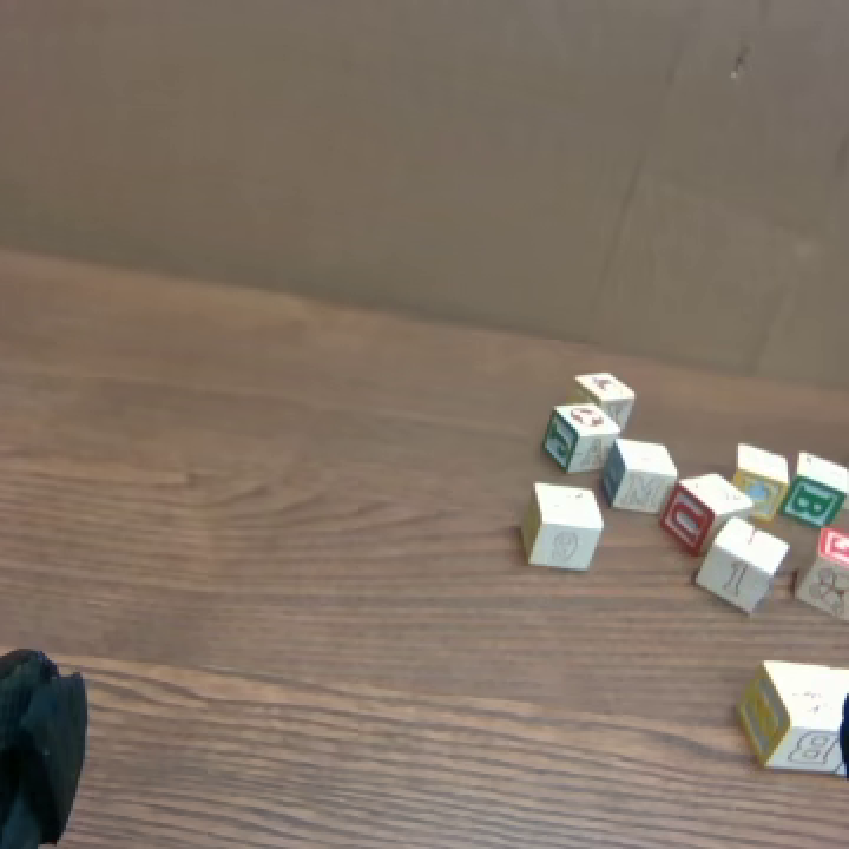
I need to move sideways to line up with the red-faced cube at pixel (708, 503), and the move is fourteen centimetres right.
Right now, the animal cube at pixel (562, 522) is twenty-seven centimetres from the gripper tips.
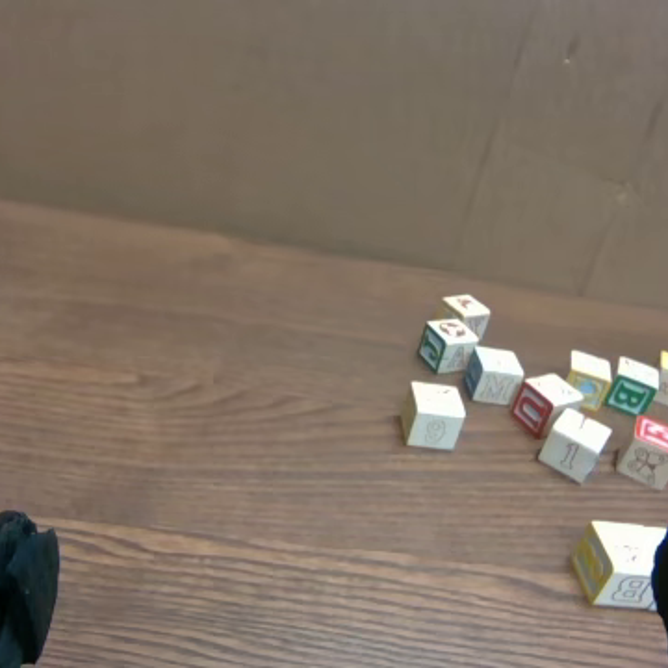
I need to move sideways to line up with the red-faced cube at pixel (548, 396), and the move is fourteen centimetres right.
Right now, the animal cube at pixel (433, 411) is twenty-seven centimetres from the gripper tips.
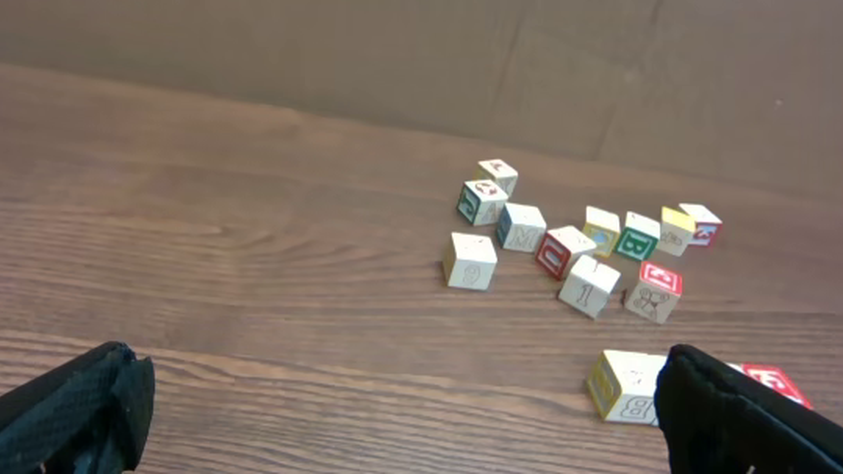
I need to move sideways to line up with the red-faced cube at pixel (566, 244), and the move is fourteen centimetres right.
Right now, the animal cube at pixel (469, 257) is twenty-seven centimetres from the gripper tips.
